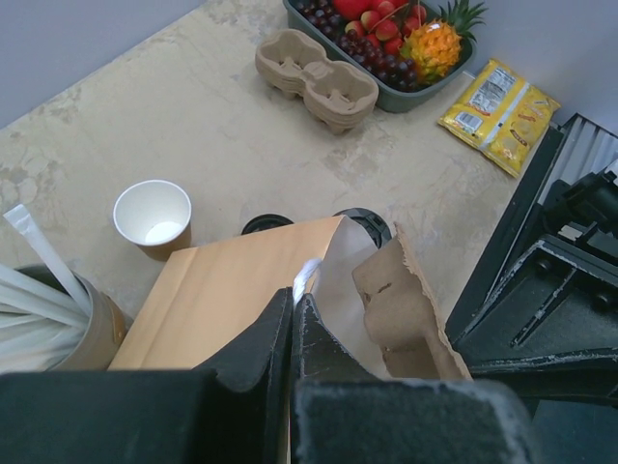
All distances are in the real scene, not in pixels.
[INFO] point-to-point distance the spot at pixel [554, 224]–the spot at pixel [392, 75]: 36.6 cm
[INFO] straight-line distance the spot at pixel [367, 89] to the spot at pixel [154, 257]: 41.7 cm
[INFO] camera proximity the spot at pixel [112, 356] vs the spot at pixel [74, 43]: the spot at pixel [112, 356]
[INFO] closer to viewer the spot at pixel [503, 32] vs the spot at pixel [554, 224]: the spot at pixel [554, 224]
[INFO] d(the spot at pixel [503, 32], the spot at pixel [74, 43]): 76.7 cm
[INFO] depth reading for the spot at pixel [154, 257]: 48.9 cm
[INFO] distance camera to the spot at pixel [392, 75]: 65.0 cm
